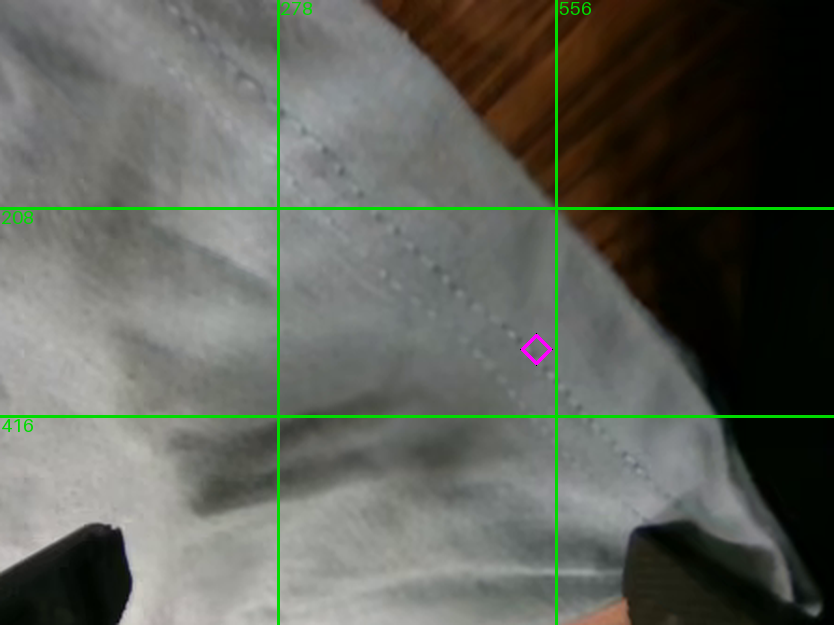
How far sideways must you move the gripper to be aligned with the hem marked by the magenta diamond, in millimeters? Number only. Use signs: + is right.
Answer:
21
